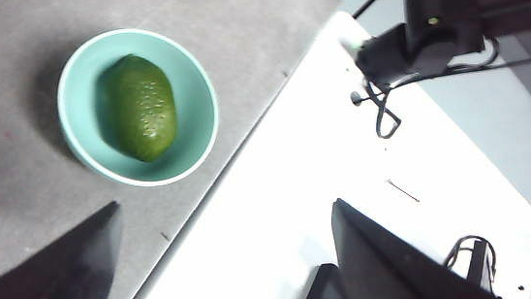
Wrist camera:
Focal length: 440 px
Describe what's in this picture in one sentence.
A green avocado sits in a light teal bowl on a gray surface, next to a white surface with black robot parts and cables around it.
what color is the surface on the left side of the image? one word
Gray
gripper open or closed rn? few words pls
Open, fingers spread apart
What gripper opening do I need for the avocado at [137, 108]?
1.9 inches.
